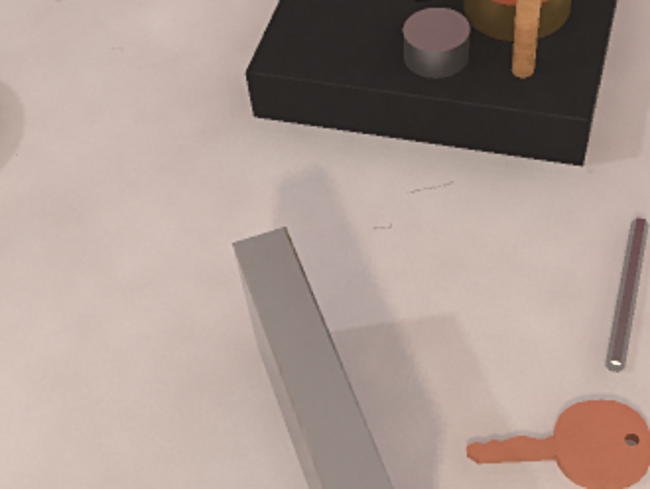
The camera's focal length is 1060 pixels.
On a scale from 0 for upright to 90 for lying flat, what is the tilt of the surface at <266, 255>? 90°
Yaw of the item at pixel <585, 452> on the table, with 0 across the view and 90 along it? 0°
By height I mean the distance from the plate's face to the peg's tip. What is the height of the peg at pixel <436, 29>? 11 mm
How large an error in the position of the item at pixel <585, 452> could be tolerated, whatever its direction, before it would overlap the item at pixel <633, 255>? 12 mm
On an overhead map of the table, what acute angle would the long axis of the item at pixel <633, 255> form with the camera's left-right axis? 73°
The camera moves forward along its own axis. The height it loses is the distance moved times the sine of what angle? 50°
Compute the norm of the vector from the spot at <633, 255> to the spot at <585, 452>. 72 mm
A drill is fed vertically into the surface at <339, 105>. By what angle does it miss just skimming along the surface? 0°
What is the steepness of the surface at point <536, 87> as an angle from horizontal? 0°
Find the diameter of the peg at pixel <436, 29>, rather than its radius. 22 mm
